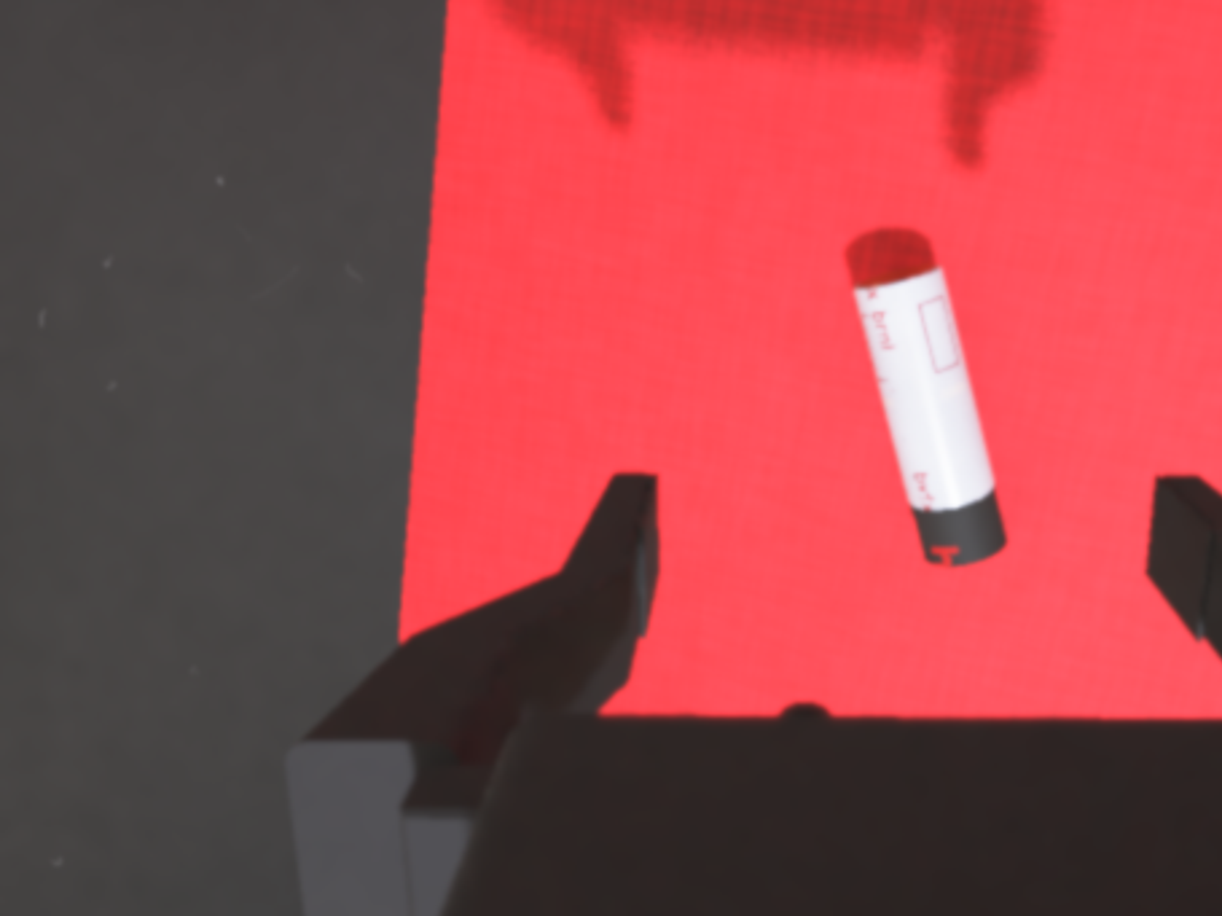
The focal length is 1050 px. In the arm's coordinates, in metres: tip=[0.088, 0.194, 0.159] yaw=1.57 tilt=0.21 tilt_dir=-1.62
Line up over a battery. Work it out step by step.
Battery: at (933, 415)
Where the gripper would land: (939, 359)
Gap right in the image: about -0.001 m
Gap up in the image: about -0.012 m
Image right, in the arm's axes = (cos(yaw), sin(yaw)) = (cos(1.57), sin(1.57)) = (0.001, 1.000)
Image up, in the arm's axes = (-sin(yaw), cos(yaw)) = (-1.000, 0.001)
Move = gap right * image right + gap up * image up = -0.001 * (0.001, 1.000) + (-0.012) * (-1.000, 0.001) = (0.012, -0.001) m
Target = tip + move = (0.088, 0.194) + (0.012, -0.001) = (0.100, 0.193) m
Distance to move = sqrt(0.012^2 + (-0.001)^2) = 0.012 m
Lined up to begin with (within 0.02 m)? 0.012 < 0.02, so yes
